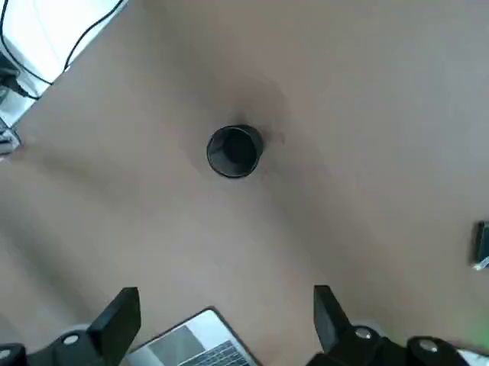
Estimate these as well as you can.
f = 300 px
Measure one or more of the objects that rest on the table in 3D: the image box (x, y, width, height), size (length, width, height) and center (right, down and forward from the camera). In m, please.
black cup: [207, 125, 57, 53]; [0.093, 0.090, 0.085]; [-0.014, -0.065, 0.543] m

